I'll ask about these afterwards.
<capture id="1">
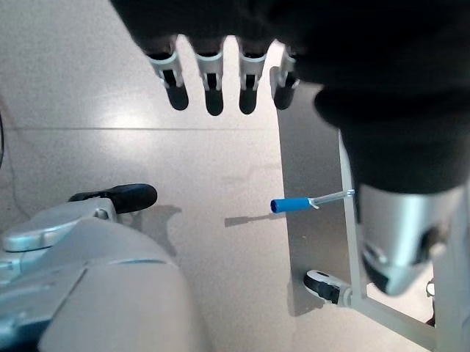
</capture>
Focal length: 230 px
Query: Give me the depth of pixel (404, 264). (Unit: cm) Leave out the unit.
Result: 9.6
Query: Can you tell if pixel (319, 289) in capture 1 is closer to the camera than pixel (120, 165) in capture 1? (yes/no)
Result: no
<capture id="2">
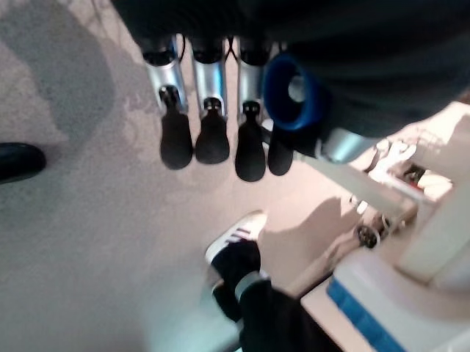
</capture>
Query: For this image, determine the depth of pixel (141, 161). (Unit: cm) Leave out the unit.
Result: 53.0
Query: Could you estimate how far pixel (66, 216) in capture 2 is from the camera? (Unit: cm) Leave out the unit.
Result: 49.1
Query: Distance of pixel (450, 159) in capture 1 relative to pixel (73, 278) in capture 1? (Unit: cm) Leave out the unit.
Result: 18.6
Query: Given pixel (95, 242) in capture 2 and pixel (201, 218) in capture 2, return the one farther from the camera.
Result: pixel (201, 218) in capture 2
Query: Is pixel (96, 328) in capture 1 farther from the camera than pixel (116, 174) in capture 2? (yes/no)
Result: no
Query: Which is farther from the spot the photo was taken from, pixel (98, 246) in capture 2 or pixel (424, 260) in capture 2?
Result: pixel (98, 246) in capture 2
